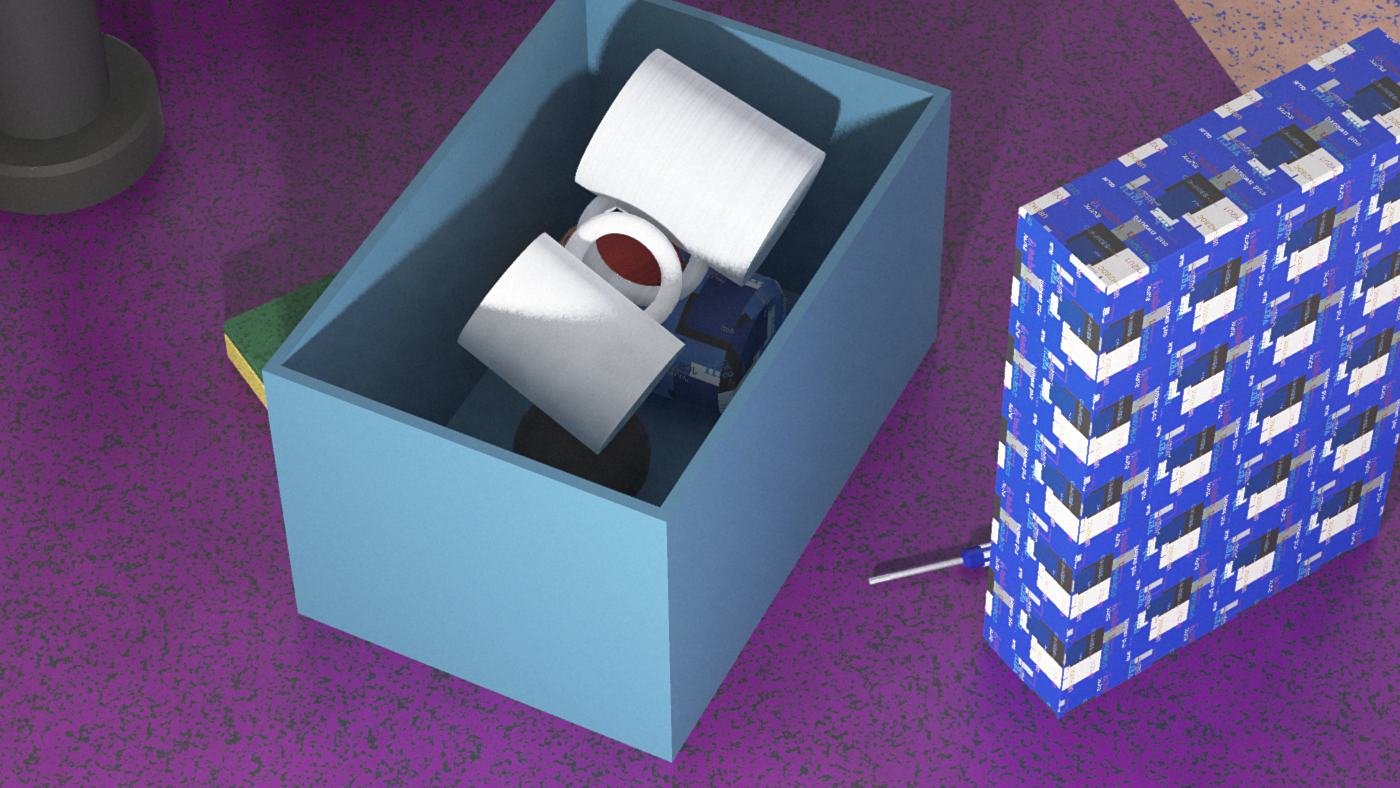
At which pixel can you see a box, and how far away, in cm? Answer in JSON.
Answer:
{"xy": [1199, 376], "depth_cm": 147.1}

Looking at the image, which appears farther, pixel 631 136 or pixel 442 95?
pixel 442 95

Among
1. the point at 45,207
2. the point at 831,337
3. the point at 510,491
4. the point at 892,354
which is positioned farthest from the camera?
the point at 45,207

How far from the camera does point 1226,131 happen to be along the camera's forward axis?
144.6 cm

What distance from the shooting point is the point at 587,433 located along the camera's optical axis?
1588mm

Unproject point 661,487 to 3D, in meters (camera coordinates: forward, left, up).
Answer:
(1.689, 0.019, -0.046)

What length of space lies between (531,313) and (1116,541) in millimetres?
286

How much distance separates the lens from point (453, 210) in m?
1.636

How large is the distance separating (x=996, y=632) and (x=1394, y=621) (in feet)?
0.630

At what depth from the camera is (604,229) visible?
1.617 meters

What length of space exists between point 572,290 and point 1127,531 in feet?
0.909

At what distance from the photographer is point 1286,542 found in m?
1.616

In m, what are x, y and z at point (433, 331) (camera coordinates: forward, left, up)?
(1.663, 0.129, 0.030)

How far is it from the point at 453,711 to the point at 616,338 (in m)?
0.191

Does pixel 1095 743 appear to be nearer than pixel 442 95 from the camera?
Yes

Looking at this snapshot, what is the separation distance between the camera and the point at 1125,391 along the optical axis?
144.2 cm

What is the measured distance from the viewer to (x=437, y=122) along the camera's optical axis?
1.872 metres

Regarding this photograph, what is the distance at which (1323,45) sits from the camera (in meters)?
3.318
